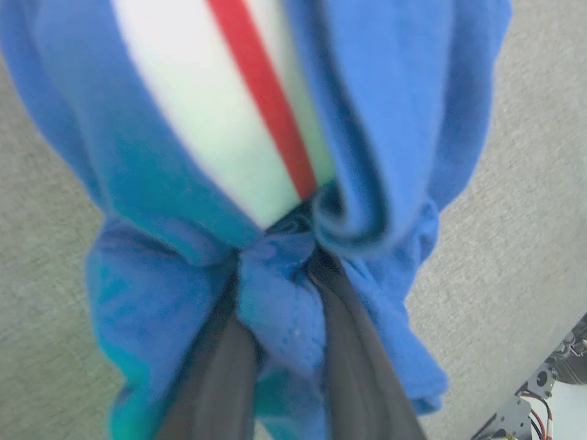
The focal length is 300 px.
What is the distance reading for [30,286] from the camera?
3.37 inches

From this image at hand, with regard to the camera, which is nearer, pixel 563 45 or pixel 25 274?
pixel 25 274

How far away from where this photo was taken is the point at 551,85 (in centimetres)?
16.0

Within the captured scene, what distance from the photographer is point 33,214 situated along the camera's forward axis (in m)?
0.084

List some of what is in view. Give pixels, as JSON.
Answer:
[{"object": "white panel", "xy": [192, 109]}]

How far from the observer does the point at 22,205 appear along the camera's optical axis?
0.273ft

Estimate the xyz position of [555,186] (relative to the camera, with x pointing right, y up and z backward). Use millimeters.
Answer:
(144, 18, -164)

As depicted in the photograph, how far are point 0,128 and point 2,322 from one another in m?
0.058

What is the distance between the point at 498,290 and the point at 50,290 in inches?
7.53

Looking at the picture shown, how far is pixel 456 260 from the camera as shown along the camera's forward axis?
14.4cm

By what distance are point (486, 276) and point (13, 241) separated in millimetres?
193

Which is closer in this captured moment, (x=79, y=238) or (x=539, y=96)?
(x=79, y=238)

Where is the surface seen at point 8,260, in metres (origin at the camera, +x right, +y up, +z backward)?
(-0.086, -0.012, -0.083)

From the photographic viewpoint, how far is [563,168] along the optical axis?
166 mm

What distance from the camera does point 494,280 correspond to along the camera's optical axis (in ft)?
0.501

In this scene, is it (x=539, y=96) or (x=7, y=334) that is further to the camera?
(x=539, y=96)

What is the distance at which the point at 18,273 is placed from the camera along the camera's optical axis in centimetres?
8.4
